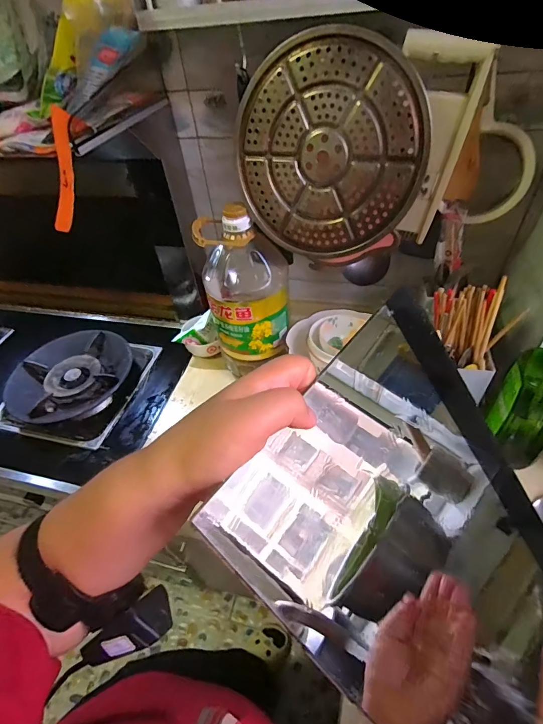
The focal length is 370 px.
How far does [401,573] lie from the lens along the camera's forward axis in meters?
0.679

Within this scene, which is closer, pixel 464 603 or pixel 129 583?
pixel 129 583

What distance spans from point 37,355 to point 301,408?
34.68 inches

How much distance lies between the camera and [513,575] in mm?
655

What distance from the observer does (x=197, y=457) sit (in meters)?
0.210

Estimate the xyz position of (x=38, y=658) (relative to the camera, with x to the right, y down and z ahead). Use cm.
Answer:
(-15.1, 19.3, 23.9)

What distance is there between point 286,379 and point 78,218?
3.098 feet

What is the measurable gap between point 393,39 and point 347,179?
0.150 metres

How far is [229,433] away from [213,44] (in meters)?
0.674

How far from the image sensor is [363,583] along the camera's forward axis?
26.96 inches

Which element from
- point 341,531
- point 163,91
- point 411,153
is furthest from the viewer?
point 341,531

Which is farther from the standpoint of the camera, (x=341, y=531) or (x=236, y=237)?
(x=341, y=531)

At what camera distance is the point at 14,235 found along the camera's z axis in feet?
3.423

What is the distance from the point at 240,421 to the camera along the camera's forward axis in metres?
0.209

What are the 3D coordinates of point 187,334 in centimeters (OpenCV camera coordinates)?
(-18.5, -6.1, 81.4)

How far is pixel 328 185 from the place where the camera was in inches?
20.66

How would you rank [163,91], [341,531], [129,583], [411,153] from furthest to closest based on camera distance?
[341,531] → [163,91] → [411,153] → [129,583]

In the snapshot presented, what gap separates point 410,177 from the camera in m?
0.480

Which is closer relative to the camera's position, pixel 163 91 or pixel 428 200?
pixel 428 200

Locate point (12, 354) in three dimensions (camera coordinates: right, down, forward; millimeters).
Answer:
(-729, -20, 1034)

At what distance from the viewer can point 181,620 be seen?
118.3 cm

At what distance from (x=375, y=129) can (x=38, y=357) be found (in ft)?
2.801

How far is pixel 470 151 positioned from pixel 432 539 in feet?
2.131
